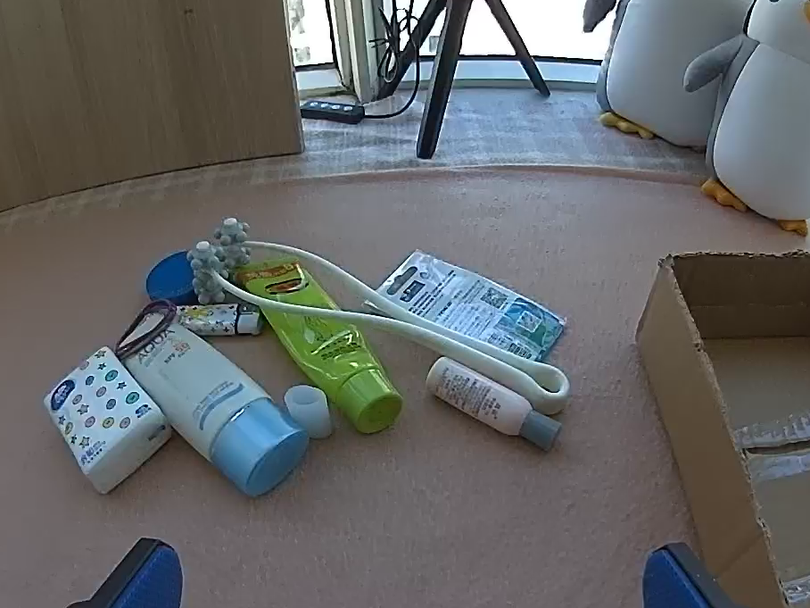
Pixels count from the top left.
What would you say the width of the green cap at (369, 400) is? Give it in centimeters. No need to be exact. Write numbers in words. Answer: three centimetres
Can you estimate how wide the small pale blue cap at (260, 445) actually is? Give it in centimeters. No need to be exact. Write numbers in words. Answer: four centimetres
What depth would a depth sensor at the camera report for the grey cap at (538, 428)? Give it in centimeters. No need to be exact. Write numbers in words. Answer: twenty-six centimetres
